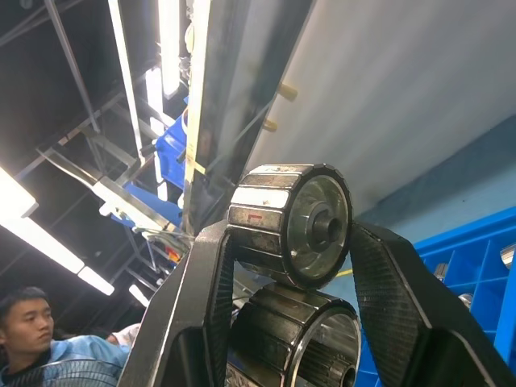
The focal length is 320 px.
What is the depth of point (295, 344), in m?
0.079
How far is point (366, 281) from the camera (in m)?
0.086
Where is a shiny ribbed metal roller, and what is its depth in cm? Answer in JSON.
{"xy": [291, 215], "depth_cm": 8.6}
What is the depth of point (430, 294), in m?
0.064
